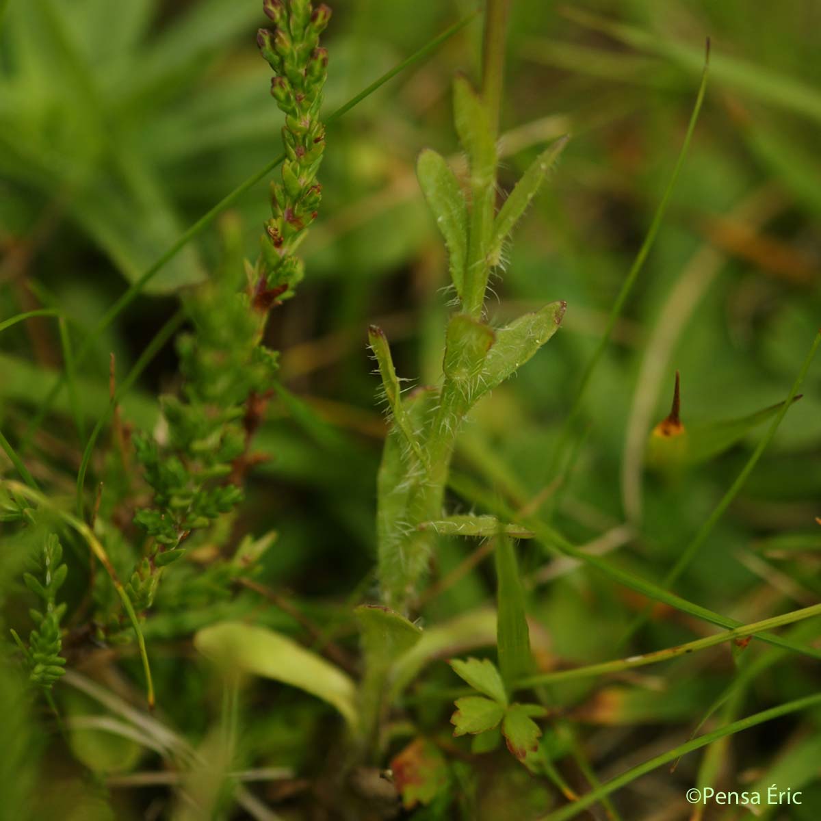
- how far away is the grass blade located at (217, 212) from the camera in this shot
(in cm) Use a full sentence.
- The grass blade located at (217, 212) is at a depth of 12.5 centimetres.
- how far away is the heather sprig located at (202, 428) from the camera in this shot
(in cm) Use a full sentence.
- The heather sprig located at (202, 428) is at a depth of 10.8 centimetres.
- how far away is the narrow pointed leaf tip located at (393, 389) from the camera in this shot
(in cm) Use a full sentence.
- The narrow pointed leaf tip located at (393, 389) is at a depth of 11.8 centimetres.
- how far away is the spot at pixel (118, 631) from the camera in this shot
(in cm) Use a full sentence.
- The spot at pixel (118, 631) is at a depth of 12.5 centimetres.
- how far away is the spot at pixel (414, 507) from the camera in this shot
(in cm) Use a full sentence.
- The spot at pixel (414, 507) is at a depth of 12.5 centimetres.
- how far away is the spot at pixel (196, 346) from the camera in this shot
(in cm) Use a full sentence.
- The spot at pixel (196, 346) is at a depth of 10.5 centimetres.
